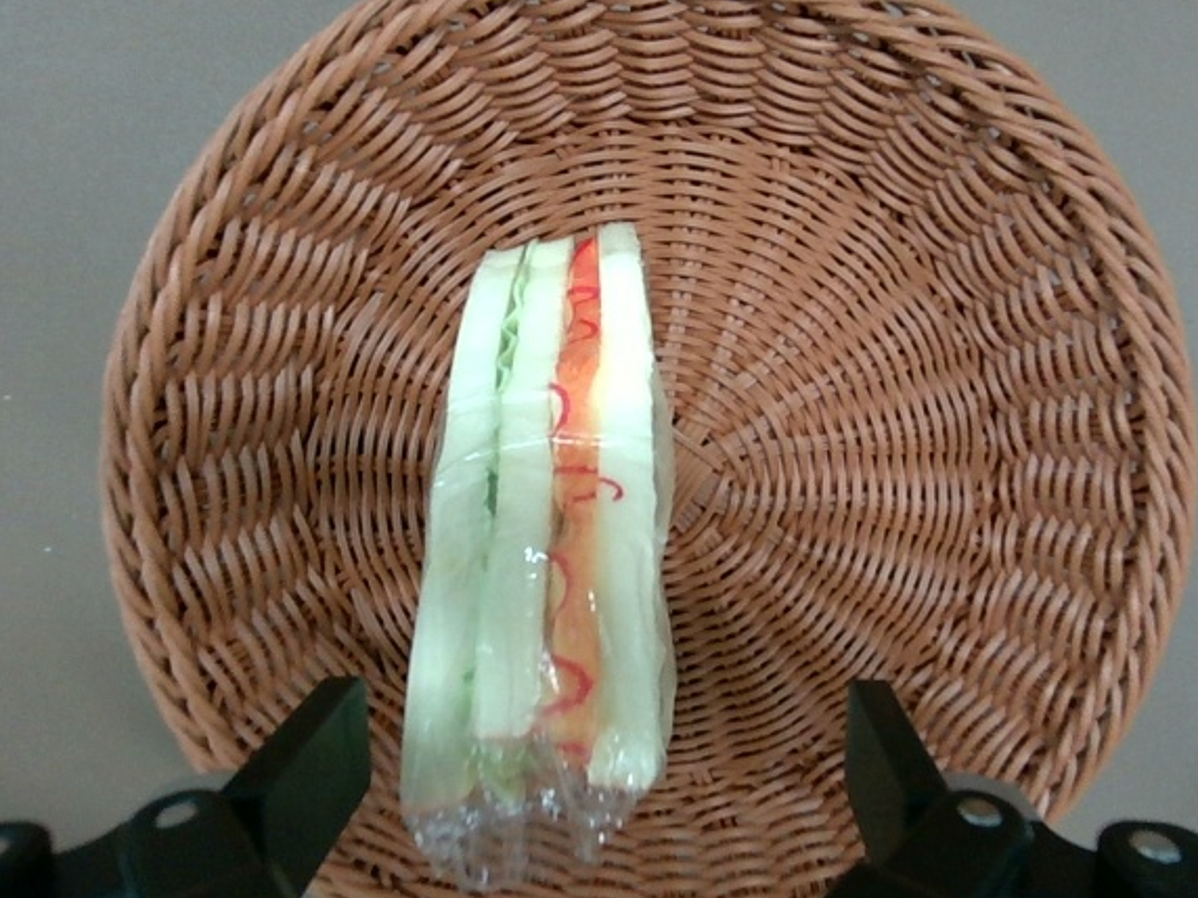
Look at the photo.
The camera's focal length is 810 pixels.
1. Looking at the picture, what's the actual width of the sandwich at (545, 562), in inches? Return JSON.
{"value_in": 2.0}
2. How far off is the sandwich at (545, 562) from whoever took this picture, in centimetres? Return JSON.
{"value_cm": 16.6}
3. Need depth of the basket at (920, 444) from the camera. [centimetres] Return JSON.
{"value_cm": 26.1}
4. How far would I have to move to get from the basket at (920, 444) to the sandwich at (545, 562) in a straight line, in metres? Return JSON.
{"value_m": 0.143}
